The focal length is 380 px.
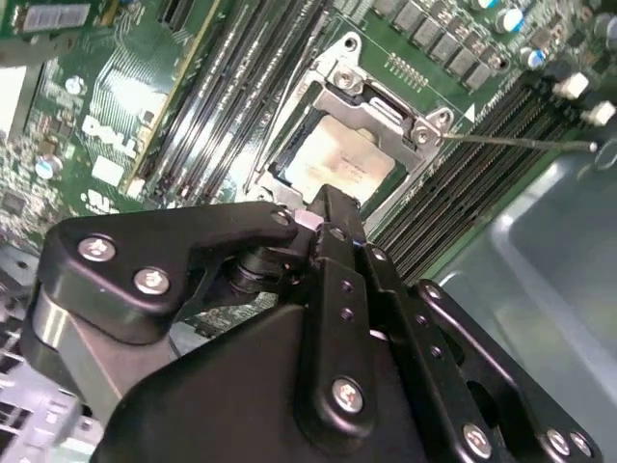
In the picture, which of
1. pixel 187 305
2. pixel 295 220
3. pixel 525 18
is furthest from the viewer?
pixel 525 18

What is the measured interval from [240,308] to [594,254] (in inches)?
7.47

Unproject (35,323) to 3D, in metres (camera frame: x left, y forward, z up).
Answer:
(0.053, 0.073, -0.018)

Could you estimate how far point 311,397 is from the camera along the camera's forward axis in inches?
2.39

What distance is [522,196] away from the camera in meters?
0.206

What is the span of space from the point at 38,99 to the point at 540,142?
0.239 m

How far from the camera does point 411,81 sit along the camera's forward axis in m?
0.176

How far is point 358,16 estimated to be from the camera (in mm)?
162

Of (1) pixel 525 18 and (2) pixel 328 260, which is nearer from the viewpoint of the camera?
(2) pixel 328 260

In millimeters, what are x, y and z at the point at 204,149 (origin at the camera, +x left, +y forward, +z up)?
(51, 188, 39)

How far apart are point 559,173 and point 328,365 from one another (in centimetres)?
18.8

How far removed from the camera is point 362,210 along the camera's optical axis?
0.202 meters

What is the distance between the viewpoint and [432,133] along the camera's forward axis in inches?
7.27

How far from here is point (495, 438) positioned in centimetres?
6.9

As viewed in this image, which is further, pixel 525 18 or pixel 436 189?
pixel 436 189

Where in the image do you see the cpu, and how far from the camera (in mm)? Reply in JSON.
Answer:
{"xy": [336, 164], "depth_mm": 188}

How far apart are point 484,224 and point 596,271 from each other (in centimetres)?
6.5

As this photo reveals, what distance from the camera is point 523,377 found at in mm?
96
